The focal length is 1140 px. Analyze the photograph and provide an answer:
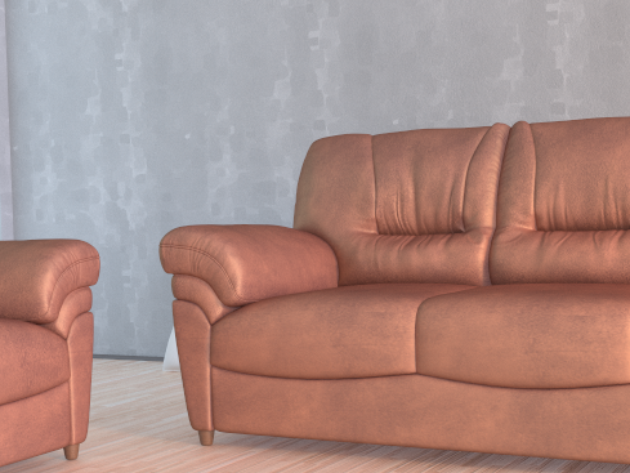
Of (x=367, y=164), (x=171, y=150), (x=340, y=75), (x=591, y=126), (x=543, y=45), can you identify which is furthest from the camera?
(x=171, y=150)

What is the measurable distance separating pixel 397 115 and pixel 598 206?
1.56m

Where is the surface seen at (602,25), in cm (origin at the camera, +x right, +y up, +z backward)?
(111, 81, -452)

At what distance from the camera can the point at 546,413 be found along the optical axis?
2.87 meters

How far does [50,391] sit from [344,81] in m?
2.39

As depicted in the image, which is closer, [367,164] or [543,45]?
[367,164]

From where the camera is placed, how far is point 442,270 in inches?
142

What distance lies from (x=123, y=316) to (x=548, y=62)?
7.74ft

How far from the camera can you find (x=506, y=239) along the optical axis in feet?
11.7

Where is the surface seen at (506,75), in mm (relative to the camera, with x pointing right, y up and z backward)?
(773, 648, -4694)

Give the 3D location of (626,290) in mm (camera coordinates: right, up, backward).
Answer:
(825, -145, -3062)

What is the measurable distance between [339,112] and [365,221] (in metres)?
1.29

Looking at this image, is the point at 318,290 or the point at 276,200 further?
the point at 276,200

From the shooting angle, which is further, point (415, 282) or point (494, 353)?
point (415, 282)

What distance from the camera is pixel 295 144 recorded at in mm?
5128

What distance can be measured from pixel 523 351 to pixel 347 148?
131 cm

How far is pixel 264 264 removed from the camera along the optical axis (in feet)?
11.1

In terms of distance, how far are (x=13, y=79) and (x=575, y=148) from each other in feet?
10.8

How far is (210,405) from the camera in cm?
332

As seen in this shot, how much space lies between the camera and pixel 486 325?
9.58 ft

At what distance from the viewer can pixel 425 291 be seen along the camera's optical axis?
3231 millimetres

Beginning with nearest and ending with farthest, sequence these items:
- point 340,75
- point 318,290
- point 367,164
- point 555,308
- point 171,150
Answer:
point 555,308 < point 318,290 < point 367,164 < point 340,75 < point 171,150

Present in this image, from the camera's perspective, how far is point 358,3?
4.98 meters
